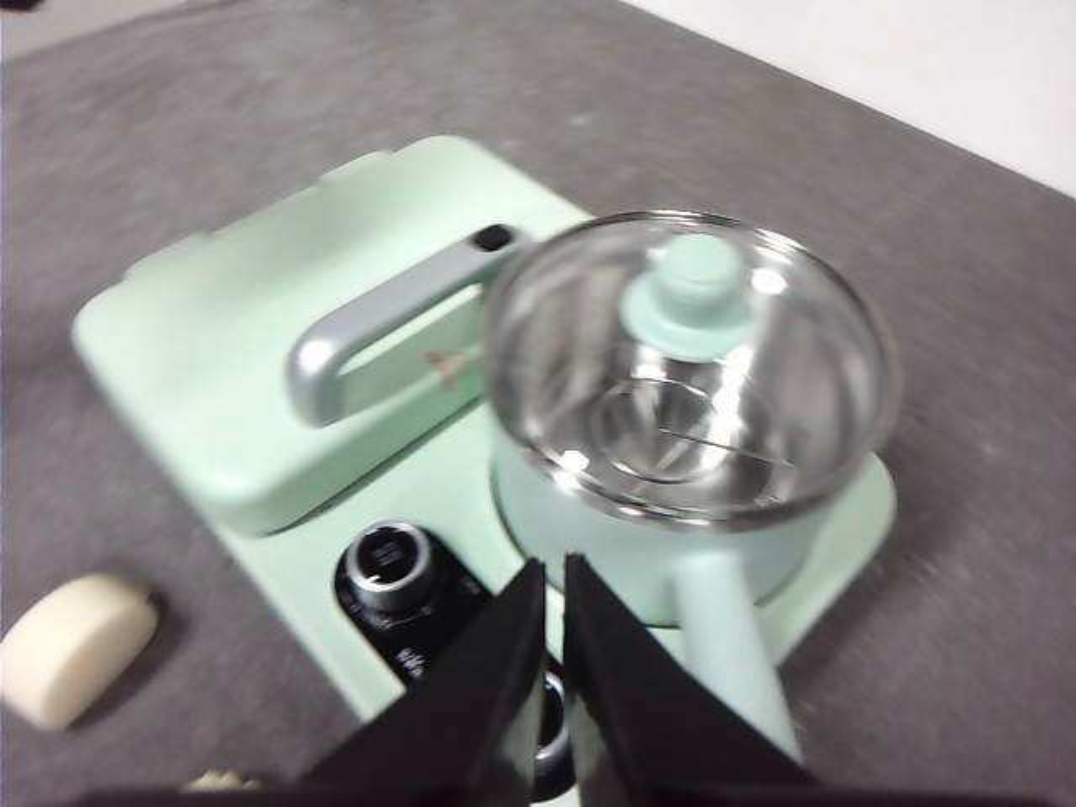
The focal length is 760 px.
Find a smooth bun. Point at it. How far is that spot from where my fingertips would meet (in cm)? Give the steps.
Where the fingertips would meet: pixel (557, 583), depth ≈ 12.3 cm
Smooth bun: pixel (76, 646), depth ≈ 32.4 cm
Ahead = object depth - fingertip depth = 32.4 - 12.3 = 20.1 cm
Right of the fingertips ≈ -20.3 cm
Down from the fingertips ≈ 7.5 cm
Distance = √(ahead² + right² + down²) = √(20.1² + (-20.3)² + 7.5²) = 29.5 cm
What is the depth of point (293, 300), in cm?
38.4
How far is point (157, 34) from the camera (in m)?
0.744
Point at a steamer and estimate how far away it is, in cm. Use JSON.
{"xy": [690, 379], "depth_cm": 30.5}
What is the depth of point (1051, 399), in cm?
47.4
